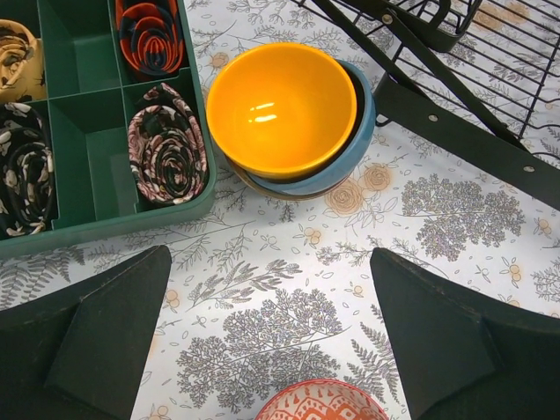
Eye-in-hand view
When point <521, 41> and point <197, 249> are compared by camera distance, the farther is point <521, 41>.
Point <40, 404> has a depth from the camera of 6.9 centimetres.
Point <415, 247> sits 34.4 centimetres from the camera.
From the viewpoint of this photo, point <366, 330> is 32.2 centimetres away.
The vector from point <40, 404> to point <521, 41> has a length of 53.4 centimetres.
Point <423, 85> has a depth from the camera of 38.1 centimetres.
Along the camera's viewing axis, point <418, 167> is 36.3 centimetres out.
